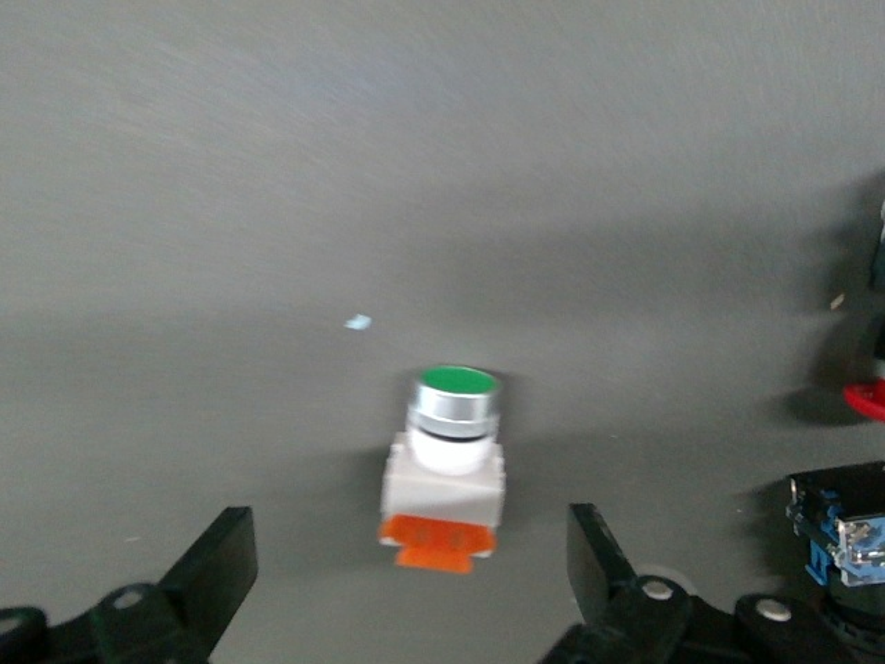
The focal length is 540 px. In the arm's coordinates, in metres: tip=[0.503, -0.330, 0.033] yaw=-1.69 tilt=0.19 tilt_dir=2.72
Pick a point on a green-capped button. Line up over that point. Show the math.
Green-capped button: pixel (447, 464)
Going straight down, the gripper lands at: (416, 520)
Gap right in the image ≈ 0.011 m
Gap up in the image ≈ 0.019 m
Image right, in the arm's axes = (cos(yaw), sin(yaw)) = (cos(-1.69), sin(-1.69)) = (-0.119, -0.993)
Image up, in the arm's axes = (-sin(yaw), cos(yaw)) = (0.993, -0.119)
Move = gap right * image right + gap up * image up = 0.011 * (-0.119, -0.993) + 0.019 * (0.993, -0.119) = (0.018, -0.013) m
Target = tip + move = (0.503, -0.330) + (0.018, -0.013) = (0.521, -0.343) m
Length of the move = sqrt(0.018^2 + (-0.013)^2) = 0.022 m
Lined up already (within 0.02 m)? 0.022 >= 0.02, so no
